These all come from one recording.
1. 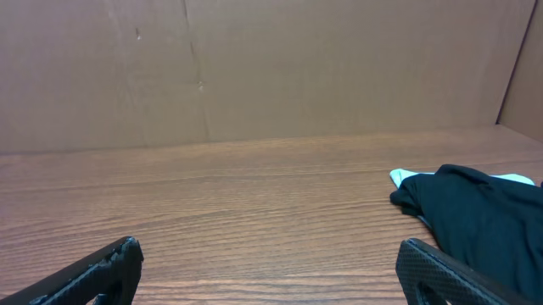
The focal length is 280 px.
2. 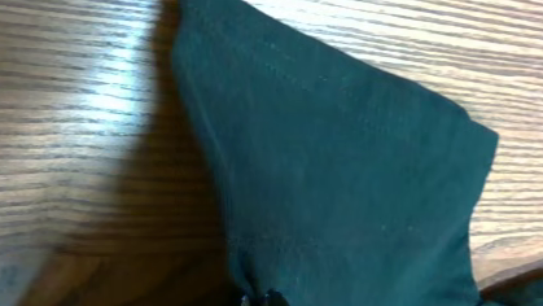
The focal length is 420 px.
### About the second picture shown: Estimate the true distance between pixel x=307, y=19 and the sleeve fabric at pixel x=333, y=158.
About 56 millimetres.

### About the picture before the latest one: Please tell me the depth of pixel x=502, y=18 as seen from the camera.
About 530 millimetres.

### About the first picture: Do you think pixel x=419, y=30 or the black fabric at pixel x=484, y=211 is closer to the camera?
The black fabric at pixel x=484, y=211.

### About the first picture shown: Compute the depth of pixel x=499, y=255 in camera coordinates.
About 272 millimetres.

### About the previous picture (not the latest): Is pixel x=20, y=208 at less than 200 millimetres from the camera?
No.

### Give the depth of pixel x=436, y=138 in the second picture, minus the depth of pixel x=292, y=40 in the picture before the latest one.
-352 millimetres.

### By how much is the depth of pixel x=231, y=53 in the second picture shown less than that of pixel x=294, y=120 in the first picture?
469 millimetres.

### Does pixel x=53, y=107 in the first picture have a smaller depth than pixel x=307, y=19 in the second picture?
No.

